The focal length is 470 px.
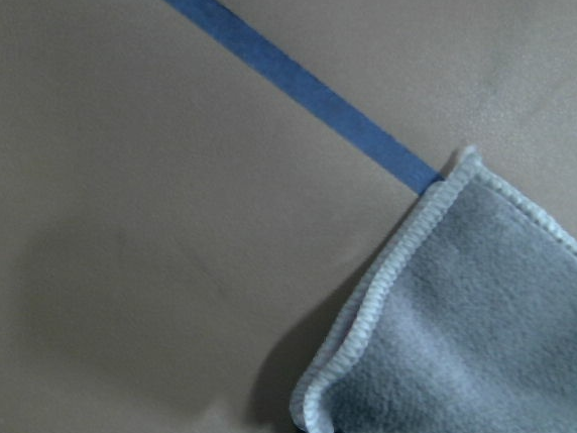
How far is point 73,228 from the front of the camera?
14.2 centimetres

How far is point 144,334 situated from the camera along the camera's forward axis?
0.148 meters

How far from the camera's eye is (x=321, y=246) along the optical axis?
0.155m

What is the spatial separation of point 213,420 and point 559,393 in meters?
0.122

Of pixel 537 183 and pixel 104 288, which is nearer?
pixel 104 288

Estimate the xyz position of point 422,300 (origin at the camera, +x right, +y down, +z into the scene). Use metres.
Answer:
(0.046, 0.029, 0.162)

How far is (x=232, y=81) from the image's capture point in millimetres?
147

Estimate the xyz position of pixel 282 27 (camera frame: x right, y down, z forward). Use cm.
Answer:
(-0.2, -6.0, 14.8)

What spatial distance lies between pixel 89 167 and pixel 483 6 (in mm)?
141

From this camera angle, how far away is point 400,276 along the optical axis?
16.0cm

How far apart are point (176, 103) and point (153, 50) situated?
1.7 centimetres

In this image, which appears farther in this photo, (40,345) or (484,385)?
(484,385)

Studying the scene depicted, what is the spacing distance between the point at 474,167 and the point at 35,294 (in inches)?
5.81

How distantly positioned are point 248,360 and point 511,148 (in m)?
0.116

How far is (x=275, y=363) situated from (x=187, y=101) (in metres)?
0.089

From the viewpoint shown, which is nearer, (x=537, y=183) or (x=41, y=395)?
(x=41, y=395)

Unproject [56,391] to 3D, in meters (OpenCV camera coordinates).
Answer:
(-0.071, 0.053, 0.144)

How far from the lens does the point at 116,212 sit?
0.144 meters

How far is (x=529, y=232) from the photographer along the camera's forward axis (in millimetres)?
167

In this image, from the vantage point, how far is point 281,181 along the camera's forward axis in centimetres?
15.2

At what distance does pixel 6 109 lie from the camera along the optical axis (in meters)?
0.137
